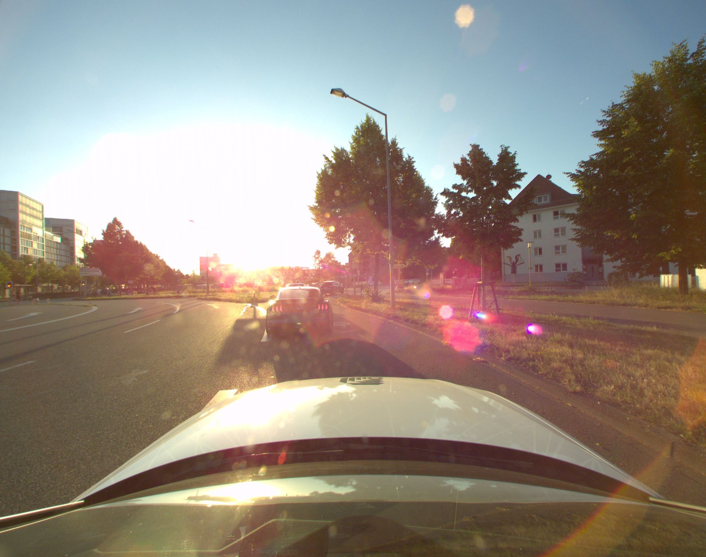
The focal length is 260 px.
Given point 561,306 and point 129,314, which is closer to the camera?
point 561,306

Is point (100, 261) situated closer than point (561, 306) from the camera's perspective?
No

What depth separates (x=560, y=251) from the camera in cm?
4557

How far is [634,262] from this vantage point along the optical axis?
11.2 metres

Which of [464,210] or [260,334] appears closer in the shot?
[260,334]

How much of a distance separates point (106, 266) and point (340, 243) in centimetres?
5263

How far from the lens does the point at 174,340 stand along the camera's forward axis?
23.1 ft

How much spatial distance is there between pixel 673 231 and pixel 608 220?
6.22ft

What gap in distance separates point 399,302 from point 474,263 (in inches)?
2353

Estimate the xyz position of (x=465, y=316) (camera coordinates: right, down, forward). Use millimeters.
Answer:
(3623, 1324, 8862)

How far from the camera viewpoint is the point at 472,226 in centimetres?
857

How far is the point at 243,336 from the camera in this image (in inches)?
293

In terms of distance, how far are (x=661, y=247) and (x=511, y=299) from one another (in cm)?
608

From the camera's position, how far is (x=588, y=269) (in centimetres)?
3894

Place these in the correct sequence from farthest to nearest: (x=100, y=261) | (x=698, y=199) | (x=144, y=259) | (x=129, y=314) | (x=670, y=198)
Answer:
(x=144, y=259), (x=100, y=261), (x=129, y=314), (x=698, y=199), (x=670, y=198)

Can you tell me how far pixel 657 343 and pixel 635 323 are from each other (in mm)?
2720

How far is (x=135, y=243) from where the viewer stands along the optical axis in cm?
5171

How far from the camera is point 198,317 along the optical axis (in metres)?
11.8

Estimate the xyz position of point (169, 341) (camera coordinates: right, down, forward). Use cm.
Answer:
(-492, 167, 689)

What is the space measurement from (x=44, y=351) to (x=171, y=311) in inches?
384

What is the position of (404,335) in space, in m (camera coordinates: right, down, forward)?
(1.26, 1.56, 7.16)

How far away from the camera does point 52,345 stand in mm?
6590

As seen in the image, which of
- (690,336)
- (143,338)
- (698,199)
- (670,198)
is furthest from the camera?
(698,199)
